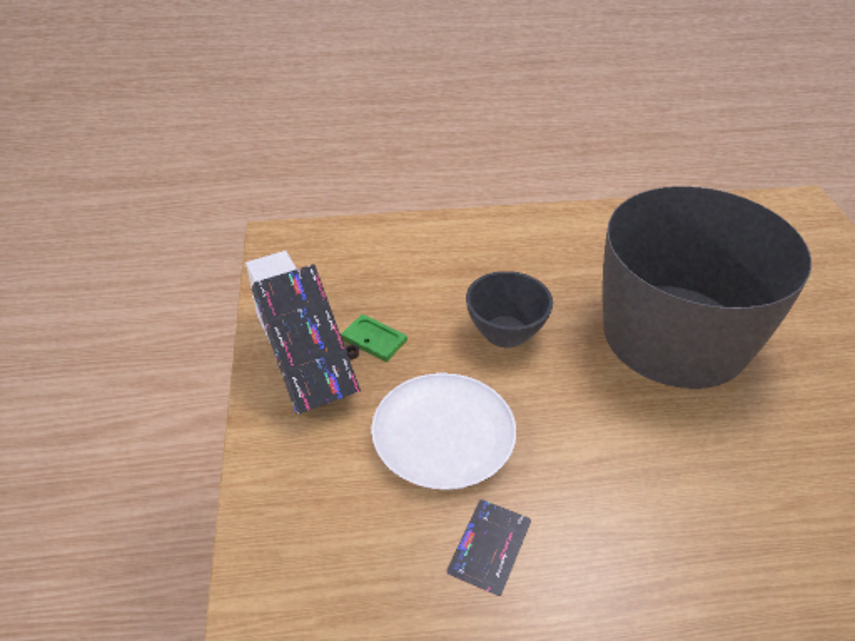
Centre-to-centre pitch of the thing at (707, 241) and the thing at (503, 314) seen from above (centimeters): 20.6
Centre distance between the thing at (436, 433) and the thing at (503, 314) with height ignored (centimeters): 17.5
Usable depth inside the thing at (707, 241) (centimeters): 13.9
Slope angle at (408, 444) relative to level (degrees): 0
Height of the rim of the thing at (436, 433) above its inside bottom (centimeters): 1.2
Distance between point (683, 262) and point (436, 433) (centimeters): 39.8
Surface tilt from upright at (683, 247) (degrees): 9
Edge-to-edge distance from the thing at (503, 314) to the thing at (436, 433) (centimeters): 5.7
